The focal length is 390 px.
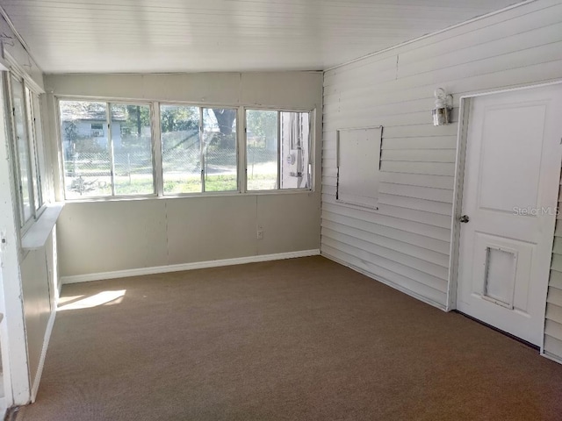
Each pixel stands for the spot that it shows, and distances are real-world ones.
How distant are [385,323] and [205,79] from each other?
3.66m

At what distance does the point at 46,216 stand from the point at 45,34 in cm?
158

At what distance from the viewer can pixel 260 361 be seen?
294cm

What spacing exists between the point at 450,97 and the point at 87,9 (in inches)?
120

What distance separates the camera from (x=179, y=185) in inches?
204

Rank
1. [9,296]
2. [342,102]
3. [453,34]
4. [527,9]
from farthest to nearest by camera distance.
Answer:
[342,102]
[453,34]
[527,9]
[9,296]

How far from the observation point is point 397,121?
4352mm

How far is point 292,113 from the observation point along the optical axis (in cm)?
574

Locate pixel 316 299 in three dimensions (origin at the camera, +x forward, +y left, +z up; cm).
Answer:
(420, -38, -95)

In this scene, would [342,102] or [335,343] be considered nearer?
[335,343]

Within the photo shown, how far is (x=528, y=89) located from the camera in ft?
10.1

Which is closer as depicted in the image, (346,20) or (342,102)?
(346,20)

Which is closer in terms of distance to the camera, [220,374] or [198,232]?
[220,374]

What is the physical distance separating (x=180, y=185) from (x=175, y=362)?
2737 mm

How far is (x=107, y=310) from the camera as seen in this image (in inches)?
154

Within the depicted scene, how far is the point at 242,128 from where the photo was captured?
5.39m

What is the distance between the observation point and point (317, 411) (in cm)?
236

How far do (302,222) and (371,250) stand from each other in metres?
1.31

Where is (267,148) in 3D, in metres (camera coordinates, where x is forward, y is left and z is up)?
(5.63, 0.20, 0.89)

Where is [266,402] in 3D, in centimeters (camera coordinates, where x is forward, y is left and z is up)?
(246, 9, -120)

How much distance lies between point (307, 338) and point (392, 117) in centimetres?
262

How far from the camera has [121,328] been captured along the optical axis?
11.5 ft

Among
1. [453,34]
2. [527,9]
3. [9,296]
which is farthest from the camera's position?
[453,34]
